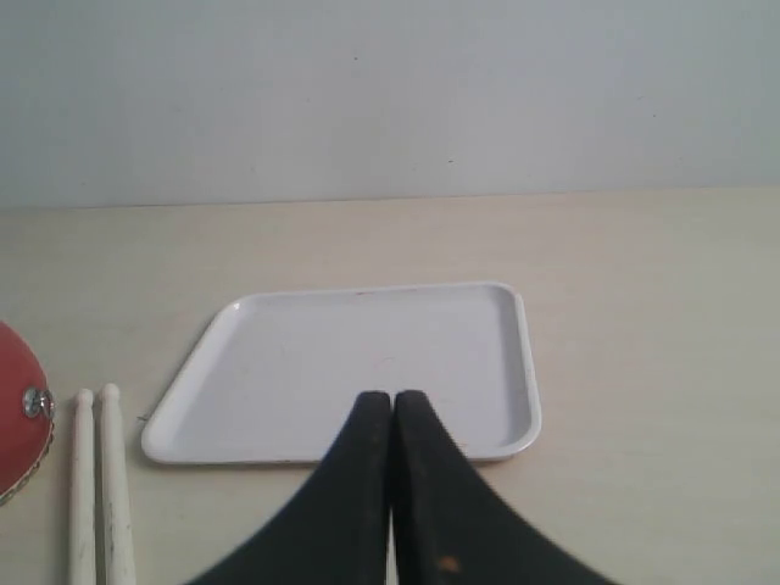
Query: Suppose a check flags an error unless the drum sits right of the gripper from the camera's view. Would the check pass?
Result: no
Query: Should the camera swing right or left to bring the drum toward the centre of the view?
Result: left
